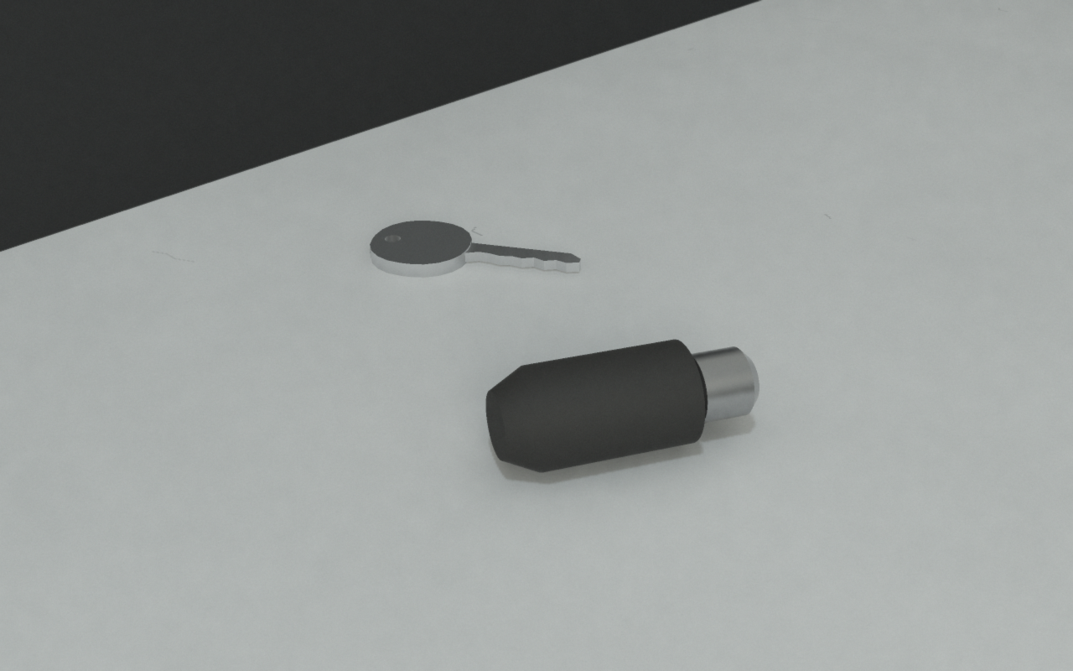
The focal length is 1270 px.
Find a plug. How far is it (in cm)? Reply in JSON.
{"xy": [615, 403], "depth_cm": 23.2}
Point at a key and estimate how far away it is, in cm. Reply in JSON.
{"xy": [451, 251], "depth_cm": 31.6}
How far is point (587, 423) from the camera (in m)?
0.23
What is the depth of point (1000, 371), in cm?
27.3
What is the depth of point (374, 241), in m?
0.32
